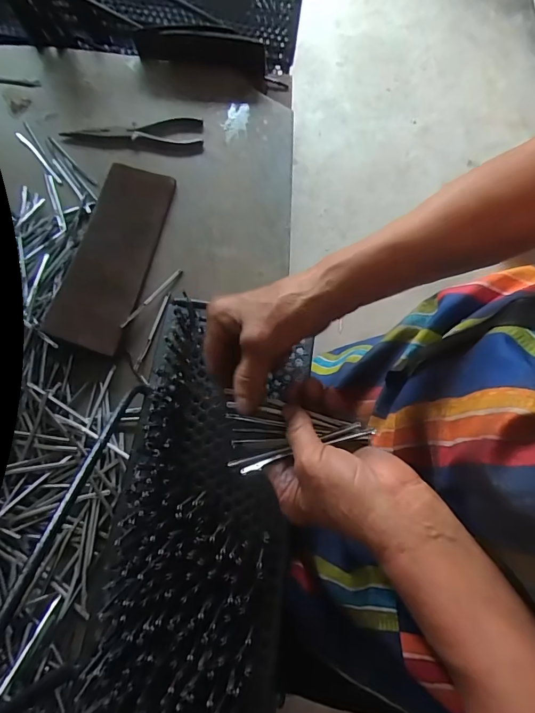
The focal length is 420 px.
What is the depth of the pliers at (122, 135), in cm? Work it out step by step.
Edge pixels: (59, 134), (202, 134)
True size across the line of sight: about 19.7 cm
Size in the image = 202 - 59 = 143 px
Distance = focal length * true size / size in the image = 420 * 19.7 / 143 = 57.9 cm
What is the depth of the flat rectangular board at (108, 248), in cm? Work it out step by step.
Edge pixels: (152, 172), (76, 345)
True size across the line of sight: about 22.9 cm
Size in the image = sqrt((152 - 76)^2 + (345 - 172)^2) = 189 px
Distance = focal length * true size / size in the image = 420 * 22.9 / 189 = 50.9 cm
